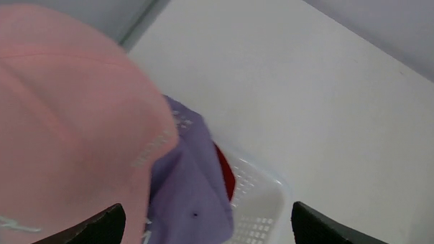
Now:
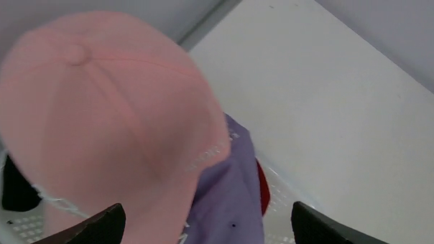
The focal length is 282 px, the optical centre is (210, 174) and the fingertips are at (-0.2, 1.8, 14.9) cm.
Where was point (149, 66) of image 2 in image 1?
[64, 59]
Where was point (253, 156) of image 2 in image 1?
[210, 140]
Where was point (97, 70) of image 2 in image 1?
[1, 70]
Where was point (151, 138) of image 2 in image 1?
[81, 137]
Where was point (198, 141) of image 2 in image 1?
[139, 133]
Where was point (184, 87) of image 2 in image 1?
[110, 78]
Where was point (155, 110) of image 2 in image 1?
[79, 105]
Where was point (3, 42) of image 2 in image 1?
out of view
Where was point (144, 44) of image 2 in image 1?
[57, 36]
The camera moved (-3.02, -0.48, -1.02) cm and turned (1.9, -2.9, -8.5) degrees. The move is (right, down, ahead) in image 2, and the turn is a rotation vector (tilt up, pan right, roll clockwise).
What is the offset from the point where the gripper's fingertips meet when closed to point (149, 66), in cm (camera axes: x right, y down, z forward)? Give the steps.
Same point in image 1: (64, 59)
Lens distortion: small
With the camera's turn undone = (64, 59) rotated by (-1.9, 2.9, 8.5) degrees = (100, 54)
Disparity in x = 100 - 149 = -49 px
Pixels from centre = 100 - 210 = -110 px
Depth = (focal length * move right - pixels from centre * move ahead) / disparity = (282 * (-3.02) - (-110) * (-1.02)) / (-49) = (-851.64 - 112.2) / (-49) = -963.84 / (-49) = 19.7 cm
Right of the camera = (x - centre x) * depth / focal length = (149 - 210) * 19.7 / 282 = -4.3 cm
Down from the camera = (y - centre y) * depth / focal length = (66 - 174) * 19.7 / 282 = -7.5 cm
Offset = (right, down, depth) - fingertips = (-4.3, -7.5, 19.7) - (-0.2, 1.8, 14.9) = (-4.1, -9.3, 4.8) cm
Would the fingertips close on that exact spot? no
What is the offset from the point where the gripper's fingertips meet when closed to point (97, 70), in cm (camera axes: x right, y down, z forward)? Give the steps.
Same point in image 1: (1, 70)
Lens distortion: small
With the camera's turn undone = (1, 70) rotated by (-1.9, 2.9, 8.5) degrees = (41, 57)
Disparity in x = 41 - 97 = -56 px
Pixels from centre = 41 - 210 = -169 px
Depth = (focal length * move right - pixels from centre * move ahead) / disparity = (282 * (-3.02) - (-169) * (-1.02)) / (-56) = (-851.64 - 172.38) / (-56) = -1024.02 / (-56) = 18.3 cm
Right of the camera = (x - centre x) * depth / focal length = (97 - 210) * 18.3 / 282 = -7.3 cm
Down from the camera = (y - centre y) * depth / focal length = (70 - 174) * 18.3 / 282 = -6.7 cm
Offset = (right, down, depth) - fingertips = (-7.3, -6.7, 18.3) - (-0.2, 1.8, 14.9) = (-7.1, -8.5, 3.4) cm
Would the fingertips close on that exact spot? no
